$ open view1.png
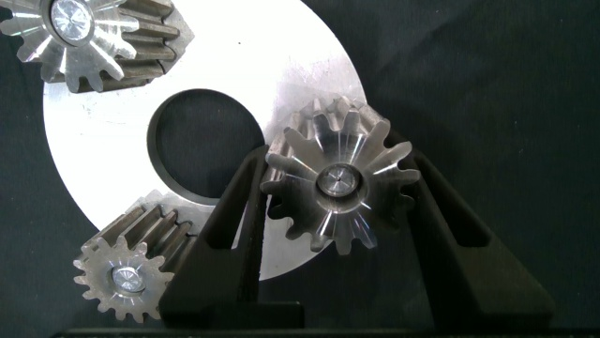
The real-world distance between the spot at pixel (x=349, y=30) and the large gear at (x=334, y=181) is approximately 5.8 centimetres.
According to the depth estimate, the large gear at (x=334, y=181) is 9.6 centimetres from the camera.
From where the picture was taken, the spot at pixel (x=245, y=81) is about 11.6 centimetres away.
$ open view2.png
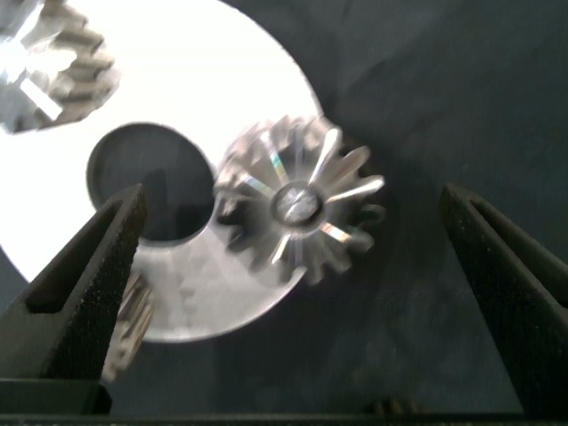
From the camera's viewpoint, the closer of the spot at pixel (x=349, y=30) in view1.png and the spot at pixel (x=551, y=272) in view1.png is the spot at pixel (x=349, y=30) in view1.png.
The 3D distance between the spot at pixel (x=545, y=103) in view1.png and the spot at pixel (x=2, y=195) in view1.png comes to 24.6 centimetres.
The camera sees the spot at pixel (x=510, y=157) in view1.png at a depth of 12.7 centimetres.
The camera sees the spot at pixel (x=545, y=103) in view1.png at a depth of 11.9 centimetres.
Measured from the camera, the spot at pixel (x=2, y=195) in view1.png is 14.7 centimetres away.
